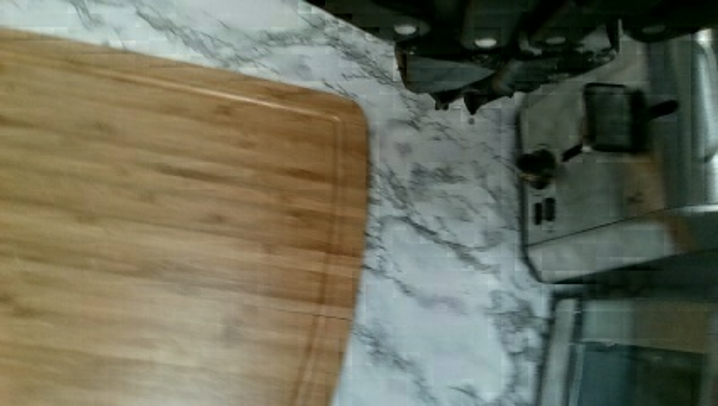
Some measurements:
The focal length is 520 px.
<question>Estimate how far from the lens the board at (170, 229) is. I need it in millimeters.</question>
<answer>358 mm</answer>
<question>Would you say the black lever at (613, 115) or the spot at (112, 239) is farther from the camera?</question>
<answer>the spot at (112, 239)</answer>
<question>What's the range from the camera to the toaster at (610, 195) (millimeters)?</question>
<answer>303 mm</answer>
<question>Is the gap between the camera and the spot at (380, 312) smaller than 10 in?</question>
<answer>no</answer>
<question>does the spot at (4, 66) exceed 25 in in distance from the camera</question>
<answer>no</answer>
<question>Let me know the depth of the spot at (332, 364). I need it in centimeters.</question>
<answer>35.9 cm</answer>
